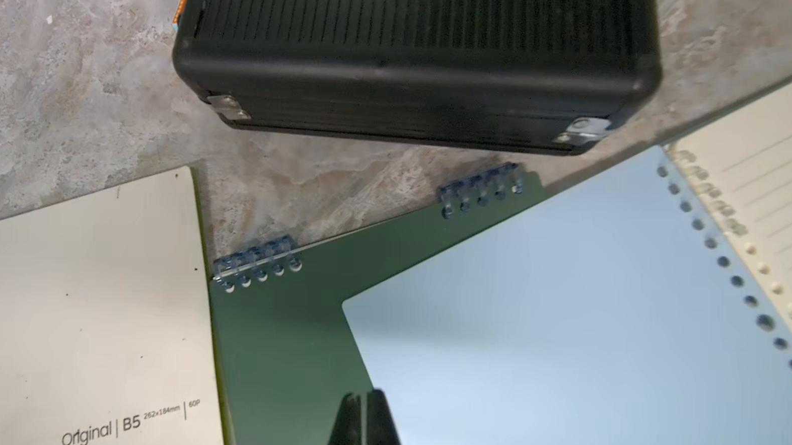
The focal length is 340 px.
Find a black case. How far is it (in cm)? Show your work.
Position in the image: (425, 23)
Edges: (179, 28), (656, 28)
Apparent size = 656 - 179 = 477 px
Actual size ≈ 20.2 cm
Distance from the camera = focal length × actual size / apparent size = 340 × 20.2 / 477 = 14.4 cm
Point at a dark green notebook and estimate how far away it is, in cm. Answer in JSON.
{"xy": [290, 363], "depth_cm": 17.5}
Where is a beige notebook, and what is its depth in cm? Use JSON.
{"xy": [59, 396], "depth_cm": 18.3}
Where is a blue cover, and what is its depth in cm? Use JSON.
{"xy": [576, 363], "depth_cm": 16.2}
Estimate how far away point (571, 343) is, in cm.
16.4
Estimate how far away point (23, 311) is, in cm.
19.7
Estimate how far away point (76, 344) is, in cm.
18.9
